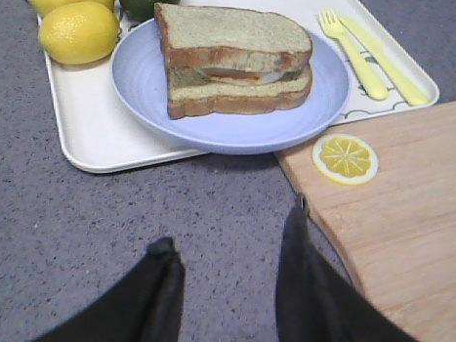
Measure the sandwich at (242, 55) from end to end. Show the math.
Real size ≈ 13.2 cm
Opposite edges: (164, 61), (311, 51)
Apparent size = √((311 - 164)² + (61 - 51)²) = 147 px
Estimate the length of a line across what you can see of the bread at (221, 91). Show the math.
Real size ≈ 13.1 cm
Opposite edges: (168, 93), (310, 89)
Apparent size = √((310 - 168)² + (93 - 89)²) = 142 px
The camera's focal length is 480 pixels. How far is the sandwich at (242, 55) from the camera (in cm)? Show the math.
Depth = focal length × real size / apparent size = 480 × 13.2 / 147 = 43.1 cm
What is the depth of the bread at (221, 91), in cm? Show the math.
Depth = focal length × real size / apparent size = 480 × 13.1 / 142 = 44.3 cm
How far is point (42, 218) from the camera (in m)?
0.36
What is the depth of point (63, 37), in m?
0.45
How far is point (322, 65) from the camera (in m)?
0.48
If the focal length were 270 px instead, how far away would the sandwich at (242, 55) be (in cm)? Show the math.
Depth = focal length × real size / apparent size = 270 × 13.2 / 147 = 24.2 cm
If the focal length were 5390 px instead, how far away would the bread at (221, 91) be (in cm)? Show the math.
Depth = focal length × real size / apparent size = 5390 × 13.1 / 142 = 497.2 cm
